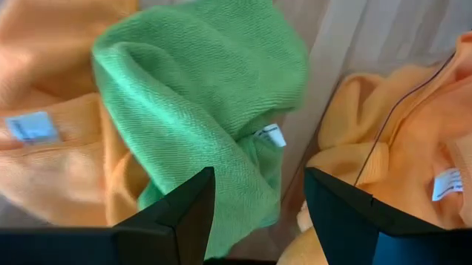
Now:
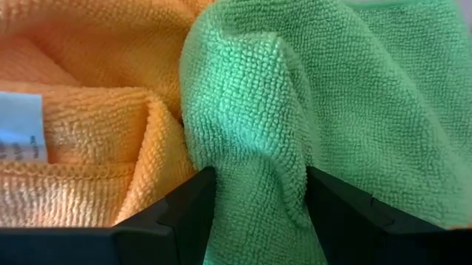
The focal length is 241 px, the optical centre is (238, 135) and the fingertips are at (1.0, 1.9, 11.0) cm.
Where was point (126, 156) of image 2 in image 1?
[96, 129]
